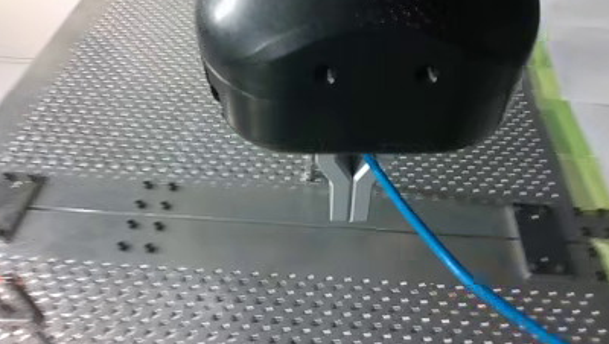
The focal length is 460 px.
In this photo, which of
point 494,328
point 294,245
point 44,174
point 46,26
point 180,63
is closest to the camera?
point 494,328

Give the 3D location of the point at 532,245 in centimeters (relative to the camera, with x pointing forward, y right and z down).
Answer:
(52.0, 25.9, 8.4)

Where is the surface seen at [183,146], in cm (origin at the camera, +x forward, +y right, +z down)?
(62.5, -16.2, -3.3)

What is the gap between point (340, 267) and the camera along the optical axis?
50.3 cm

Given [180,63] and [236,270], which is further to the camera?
[180,63]

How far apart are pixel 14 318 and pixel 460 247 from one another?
431mm

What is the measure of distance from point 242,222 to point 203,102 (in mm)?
231

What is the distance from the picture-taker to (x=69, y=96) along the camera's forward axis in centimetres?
69.1

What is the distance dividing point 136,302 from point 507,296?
1.269 ft

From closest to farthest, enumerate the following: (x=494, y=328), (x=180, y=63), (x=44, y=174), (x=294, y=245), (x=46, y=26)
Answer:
(x=494, y=328) → (x=294, y=245) → (x=44, y=174) → (x=180, y=63) → (x=46, y=26)

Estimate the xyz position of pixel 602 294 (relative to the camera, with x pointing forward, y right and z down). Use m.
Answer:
(0.485, 0.318, 0.131)

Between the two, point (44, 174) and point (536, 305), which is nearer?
point (536, 305)

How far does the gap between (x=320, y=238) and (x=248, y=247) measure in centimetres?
8.2

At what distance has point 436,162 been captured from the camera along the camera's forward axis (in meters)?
0.61

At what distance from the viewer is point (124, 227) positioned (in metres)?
0.53

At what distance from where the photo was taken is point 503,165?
2.005 feet

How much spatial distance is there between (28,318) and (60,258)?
0.603 ft

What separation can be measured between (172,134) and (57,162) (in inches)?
5.77

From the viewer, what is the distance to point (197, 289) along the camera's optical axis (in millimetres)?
482

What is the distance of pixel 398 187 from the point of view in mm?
582

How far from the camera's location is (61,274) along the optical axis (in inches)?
19.33

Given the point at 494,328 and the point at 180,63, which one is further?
the point at 180,63

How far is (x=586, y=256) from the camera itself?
515 mm
